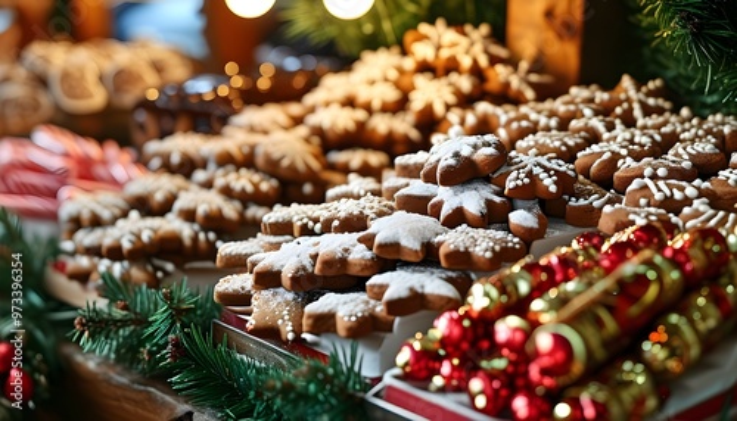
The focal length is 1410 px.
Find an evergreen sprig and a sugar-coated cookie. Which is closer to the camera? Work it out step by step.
Evergreen sprig: pixel (140, 321), depth ≈ 110.9 cm
Sugar-coated cookie: pixel (419, 289), depth ≈ 90.7 cm
Comparison: 90.7 < 110.9
Closer: sugar-coated cookie
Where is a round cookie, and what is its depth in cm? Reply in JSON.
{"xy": [478, 249], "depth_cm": 91.9}
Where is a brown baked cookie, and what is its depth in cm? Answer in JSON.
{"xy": [314, 264], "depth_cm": 97.5}
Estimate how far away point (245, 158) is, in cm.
135.9
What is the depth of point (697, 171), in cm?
102.3
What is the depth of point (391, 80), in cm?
141.7
